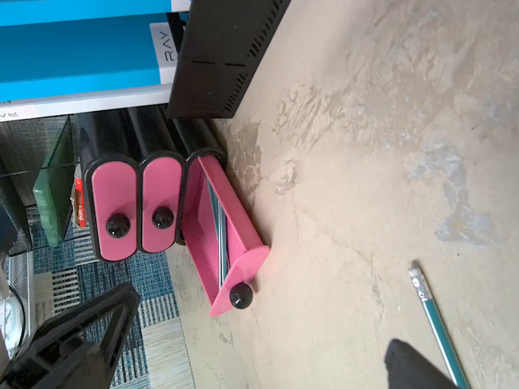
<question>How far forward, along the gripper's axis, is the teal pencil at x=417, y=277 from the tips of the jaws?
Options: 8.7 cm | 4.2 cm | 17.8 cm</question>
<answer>8.7 cm</answer>
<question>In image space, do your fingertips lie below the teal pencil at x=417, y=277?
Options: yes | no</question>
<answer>yes</answer>
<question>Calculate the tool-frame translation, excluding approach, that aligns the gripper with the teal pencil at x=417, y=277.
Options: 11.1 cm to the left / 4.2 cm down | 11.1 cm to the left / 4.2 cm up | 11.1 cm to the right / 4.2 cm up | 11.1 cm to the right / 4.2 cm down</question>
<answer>11.1 cm to the right / 4.2 cm down</answer>
